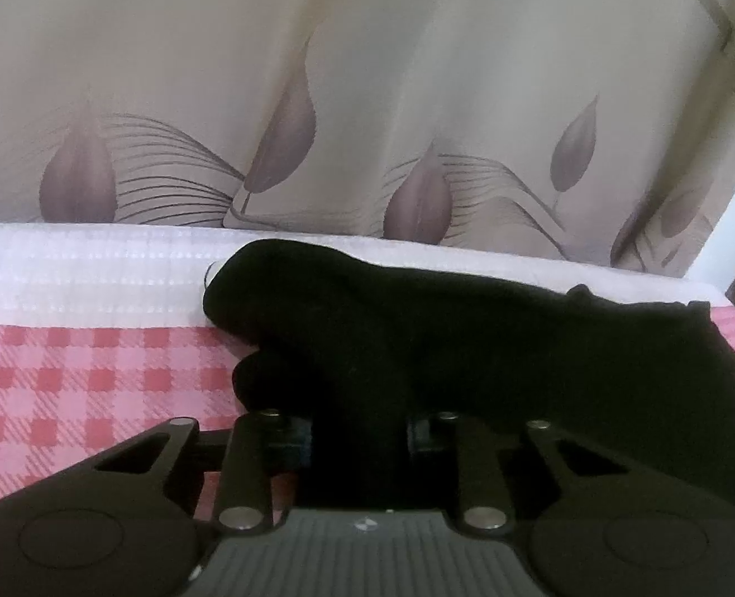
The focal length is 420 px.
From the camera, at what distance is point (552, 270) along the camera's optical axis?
0.358 m

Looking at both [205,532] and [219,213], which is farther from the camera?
[219,213]

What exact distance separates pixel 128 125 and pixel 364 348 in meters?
0.185

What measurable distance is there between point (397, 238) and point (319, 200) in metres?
0.075

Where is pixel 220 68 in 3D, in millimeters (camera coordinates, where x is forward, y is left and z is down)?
(188, 79, -123)

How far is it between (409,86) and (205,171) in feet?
0.435

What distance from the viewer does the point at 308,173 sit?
0.243m

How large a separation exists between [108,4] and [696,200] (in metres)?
0.544

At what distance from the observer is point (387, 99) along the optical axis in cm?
22.9

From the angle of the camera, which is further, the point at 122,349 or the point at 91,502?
the point at 122,349

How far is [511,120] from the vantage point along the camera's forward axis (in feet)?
0.884

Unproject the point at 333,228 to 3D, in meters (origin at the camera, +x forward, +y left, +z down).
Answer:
(0.279, 0.023, -0.047)

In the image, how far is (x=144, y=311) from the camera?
0.184 metres

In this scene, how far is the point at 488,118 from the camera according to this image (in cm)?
26.4

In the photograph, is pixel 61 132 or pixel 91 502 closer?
pixel 91 502

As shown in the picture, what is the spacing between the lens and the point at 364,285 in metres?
0.164

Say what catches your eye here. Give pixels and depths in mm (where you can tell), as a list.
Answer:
- pink checked cloth (62, 382): 138 mm
- white textured strip (62, 276): 181 mm
- black garment (510, 338)

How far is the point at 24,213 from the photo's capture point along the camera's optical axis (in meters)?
0.197
